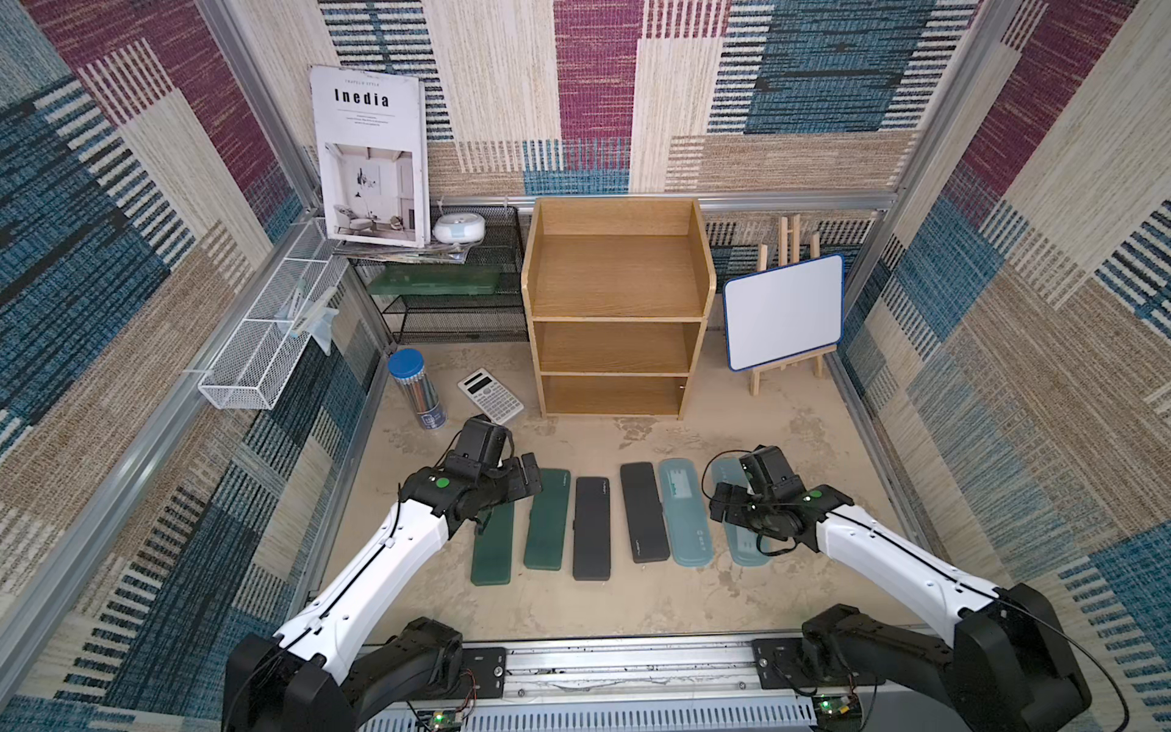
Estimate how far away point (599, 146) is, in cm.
88.3
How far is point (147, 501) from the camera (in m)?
0.594
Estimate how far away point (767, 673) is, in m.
0.742
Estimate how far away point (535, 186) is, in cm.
94.5
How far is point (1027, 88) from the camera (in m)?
0.693
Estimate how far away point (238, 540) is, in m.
0.748
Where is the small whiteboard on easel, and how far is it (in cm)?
(773, 315), 100.5 cm
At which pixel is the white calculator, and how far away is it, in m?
(480, 385), 1.122 m
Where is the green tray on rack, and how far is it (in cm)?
(393, 279), 100.9 cm
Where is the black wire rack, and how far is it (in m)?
(413, 319), 1.209 m
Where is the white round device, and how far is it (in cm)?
(452, 227), 89.1 cm
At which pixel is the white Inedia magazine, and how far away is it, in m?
(372, 125), 0.772 m
